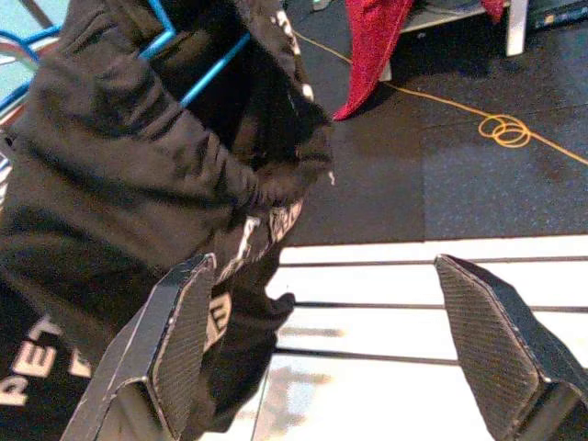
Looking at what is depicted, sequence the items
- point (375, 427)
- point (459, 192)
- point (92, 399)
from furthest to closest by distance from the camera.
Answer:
point (459, 192) > point (375, 427) > point (92, 399)

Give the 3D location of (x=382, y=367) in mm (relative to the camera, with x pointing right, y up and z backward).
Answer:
(186, -319, -764)

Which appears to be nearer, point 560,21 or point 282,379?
point 282,379

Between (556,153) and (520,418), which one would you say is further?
(556,153)

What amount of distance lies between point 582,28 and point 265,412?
4.922 ft

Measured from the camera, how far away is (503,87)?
3.851 ft

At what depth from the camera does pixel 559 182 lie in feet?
2.93

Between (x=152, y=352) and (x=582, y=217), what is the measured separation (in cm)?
101.2

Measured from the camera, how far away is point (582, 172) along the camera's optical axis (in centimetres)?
88.8

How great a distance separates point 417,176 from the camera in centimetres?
106.4

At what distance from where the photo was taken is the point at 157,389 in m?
0.07

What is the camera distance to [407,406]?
70.2 cm

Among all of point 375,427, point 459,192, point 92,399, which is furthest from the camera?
point 459,192

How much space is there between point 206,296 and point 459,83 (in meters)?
1.38

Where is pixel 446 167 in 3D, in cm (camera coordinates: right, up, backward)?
(43.8, 13.3, -105.0)

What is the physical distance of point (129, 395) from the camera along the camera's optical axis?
6.5 cm

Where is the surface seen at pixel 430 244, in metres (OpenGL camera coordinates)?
(0.341, -0.076, -0.916)

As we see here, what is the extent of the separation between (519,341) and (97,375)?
82 millimetres

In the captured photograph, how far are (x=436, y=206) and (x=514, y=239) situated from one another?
20.1cm

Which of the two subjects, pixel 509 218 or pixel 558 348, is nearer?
pixel 558 348

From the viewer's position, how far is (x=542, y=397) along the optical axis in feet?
0.22

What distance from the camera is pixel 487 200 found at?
0.94m
